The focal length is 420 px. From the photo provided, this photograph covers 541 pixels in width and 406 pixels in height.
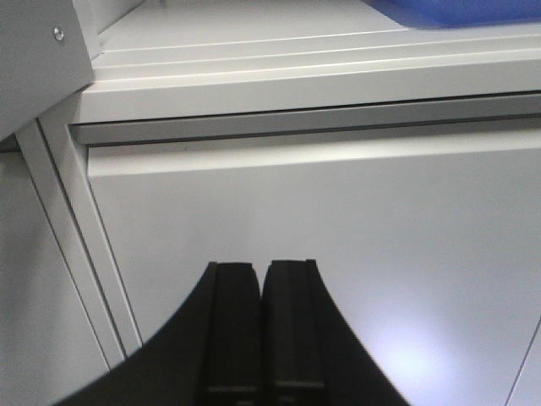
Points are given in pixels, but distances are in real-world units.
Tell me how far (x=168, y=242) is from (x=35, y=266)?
0.131 m

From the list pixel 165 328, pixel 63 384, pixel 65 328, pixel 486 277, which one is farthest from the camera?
pixel 63 384

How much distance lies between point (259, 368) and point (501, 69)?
11.59 inches

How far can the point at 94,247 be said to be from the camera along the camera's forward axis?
378mm

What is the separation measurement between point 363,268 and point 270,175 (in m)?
0.134

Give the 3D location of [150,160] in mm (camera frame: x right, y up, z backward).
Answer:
(-89, 20, -338)

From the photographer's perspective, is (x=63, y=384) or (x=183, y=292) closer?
(x=183, y=292)

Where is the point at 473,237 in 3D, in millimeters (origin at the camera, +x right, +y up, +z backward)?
(188, -46, -368)

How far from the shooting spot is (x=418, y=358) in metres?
0.462

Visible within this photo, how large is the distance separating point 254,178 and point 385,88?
0.120 meters

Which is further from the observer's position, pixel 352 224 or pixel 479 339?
pixel 479 339

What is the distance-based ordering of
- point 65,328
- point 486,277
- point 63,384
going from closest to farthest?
point 486,277 → point 65,328 → point 63,384

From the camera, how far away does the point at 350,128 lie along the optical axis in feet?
1.069

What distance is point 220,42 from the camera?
0.372 metres

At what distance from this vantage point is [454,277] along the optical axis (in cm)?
39.5

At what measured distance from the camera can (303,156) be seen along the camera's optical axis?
1.085 feet

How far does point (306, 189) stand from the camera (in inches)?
13.48

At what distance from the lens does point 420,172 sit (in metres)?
0.334

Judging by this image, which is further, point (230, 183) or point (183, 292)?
point (183, 292)

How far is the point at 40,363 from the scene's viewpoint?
1.530 feet

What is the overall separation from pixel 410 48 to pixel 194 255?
0.248 metres

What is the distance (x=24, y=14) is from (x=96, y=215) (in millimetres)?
174

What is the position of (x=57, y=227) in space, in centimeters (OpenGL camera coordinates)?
(-17.7, -3.7, -36.7)
